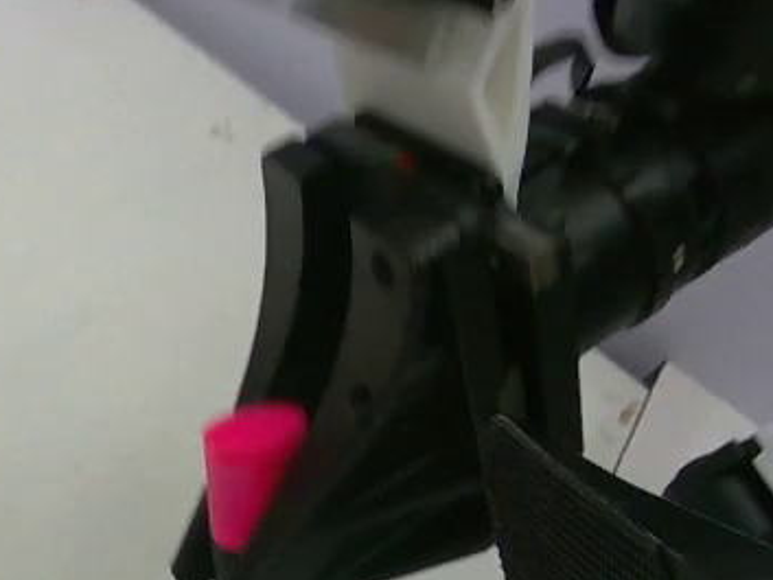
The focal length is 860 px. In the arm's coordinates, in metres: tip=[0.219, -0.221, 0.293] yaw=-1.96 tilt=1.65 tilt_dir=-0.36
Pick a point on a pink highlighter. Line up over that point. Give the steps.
Pink highlighter: at (252, 445)
Where the gripper would land: below the image
Offset right in the image ≈ 0.018 m
Offset up in the image ≈ 0.035 m
Image right, in the arm's axes = (cos(yaw), sin(yaw)) = (cos(-1.96), sin(-1.96)) = (-0.379, -0.925)
Image up, in the arm's axes = (-sin(yaw), cos(yaw)) = (0.925, -0.379)
Move = offset right * image right + offset up * image up = 0.018 * (-0.379, -0.925) + 0.035 * (0.925, -0.379) = (0.026, -0.030) m
New position = tip + move = (0.219, -0.221) + (0.026, -0.030) = (0.245, -0.251) m
Length of the move = sqrt(0.026^2 + (-0.030)^2) = 0.040 m
Lined up already (within 0.02 m)? 0.040 >= 0.02, so no
